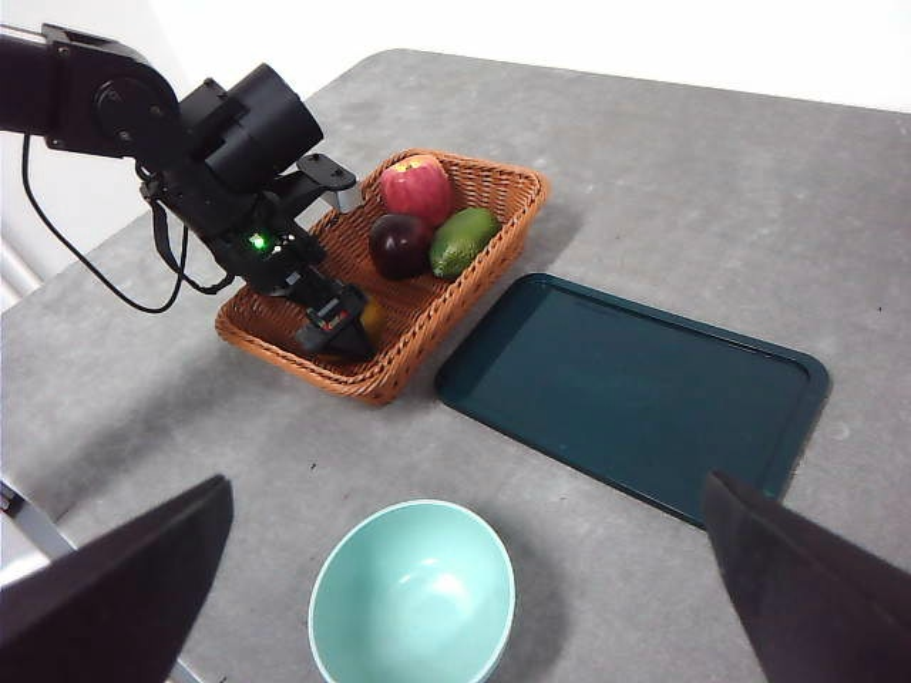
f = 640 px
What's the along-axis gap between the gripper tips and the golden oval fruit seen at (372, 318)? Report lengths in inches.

16.3 inches

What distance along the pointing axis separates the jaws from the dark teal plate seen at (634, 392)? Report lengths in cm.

33.9 centimeters

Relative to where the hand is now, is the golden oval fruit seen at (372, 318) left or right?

left

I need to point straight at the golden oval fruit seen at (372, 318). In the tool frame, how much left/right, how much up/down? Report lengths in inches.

3.2 inches to the left; 4.3 inches down

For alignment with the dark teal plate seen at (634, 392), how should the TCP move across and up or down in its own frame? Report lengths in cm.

12.8 centimeters to the right; 14.3 centimeters down

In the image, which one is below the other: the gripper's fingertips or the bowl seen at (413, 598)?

the bowl seen at (413, 598)

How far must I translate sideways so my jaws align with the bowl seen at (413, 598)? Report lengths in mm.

35 millimeters to the left

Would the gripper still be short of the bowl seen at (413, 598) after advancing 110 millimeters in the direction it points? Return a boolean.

true

